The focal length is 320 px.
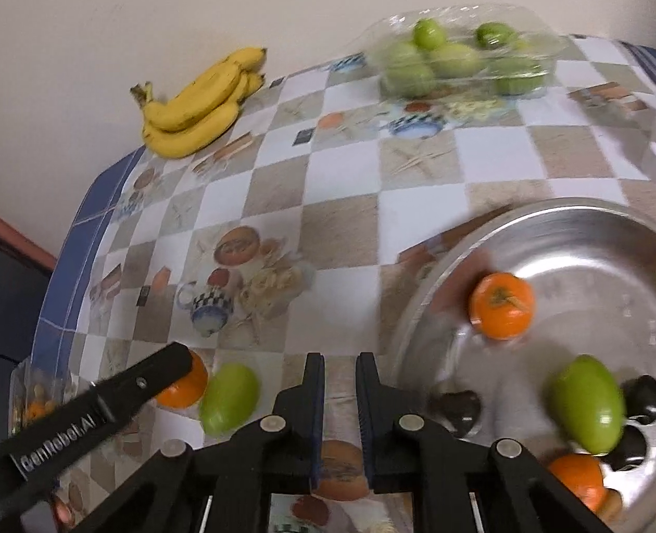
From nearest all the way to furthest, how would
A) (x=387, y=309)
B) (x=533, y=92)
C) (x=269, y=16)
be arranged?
(x=387, y=309) < (x=533, y=92) < (x=269, y=16)

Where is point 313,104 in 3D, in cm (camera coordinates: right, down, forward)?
(-1.7, -18.9, 33.9)

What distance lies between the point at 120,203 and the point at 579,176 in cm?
61.1

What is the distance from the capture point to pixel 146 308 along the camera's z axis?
305 mm

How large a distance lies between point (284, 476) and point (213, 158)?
1.271 ft

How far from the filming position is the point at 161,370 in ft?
0.449

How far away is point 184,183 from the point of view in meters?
0.375

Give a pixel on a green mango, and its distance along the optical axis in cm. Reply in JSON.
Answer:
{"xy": [228, 403], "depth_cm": 19.1}

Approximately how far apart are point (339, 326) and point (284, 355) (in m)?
0.046

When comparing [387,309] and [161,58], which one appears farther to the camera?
[161,58]

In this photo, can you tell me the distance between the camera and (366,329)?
7.97 inches

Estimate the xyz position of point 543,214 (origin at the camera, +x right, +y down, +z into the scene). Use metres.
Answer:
(0.125, -0.032, 0.154)

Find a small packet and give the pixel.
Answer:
(32,399)

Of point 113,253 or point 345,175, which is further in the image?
point 113,253

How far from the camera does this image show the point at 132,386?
115 millimetres

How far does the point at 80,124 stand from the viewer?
0.477 meters

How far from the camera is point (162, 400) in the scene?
153 millimetres

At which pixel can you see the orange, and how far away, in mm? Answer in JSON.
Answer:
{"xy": [186, 385], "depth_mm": 155}

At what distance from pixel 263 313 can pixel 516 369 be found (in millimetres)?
182

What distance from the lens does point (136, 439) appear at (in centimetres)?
23.8
